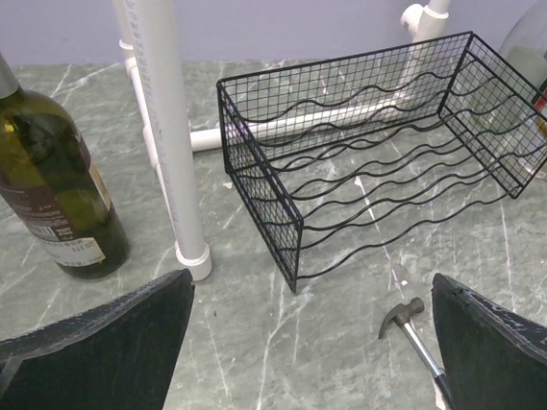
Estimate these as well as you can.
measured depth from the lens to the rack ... 571 mm
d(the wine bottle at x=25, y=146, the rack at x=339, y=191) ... 360 mm
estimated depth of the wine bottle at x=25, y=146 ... 301 mm
